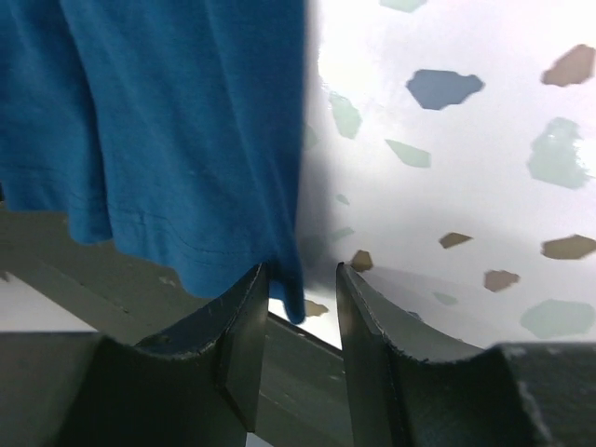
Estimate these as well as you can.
**Need depth of pixel (331, 386) from the camera.
(1) 370 millimetres (2) 187 millimetres**
(2)

**Depth estimate for pixel (526, 27), please.
(1) 50 millimetres (2) 157 millimetres (3) 28 millimetres (4) 89 millimetres**
(4)

**How distant is pixel (526, 27) from pixel (357, 212)?
(1) 73 millimetres (2) 337 millimetres (3) 725 millimetres (4) 157 millimetres**
(1)

**Distance between pixel (501, 135) and pixel (544, 327) please
(1) 36 millimetres (2) 69 millimetres**
(2)

**Report the point-to-point distance between pixel (79, 383) and pixel (97, 29).
(1) 224 millimetres (2) 94 millimetres (3) 145 millimetres**
(3)

**does pixel (357, 212) sit further than 100 millimetres away from the lens
(1) Yes (2) No**
(1)

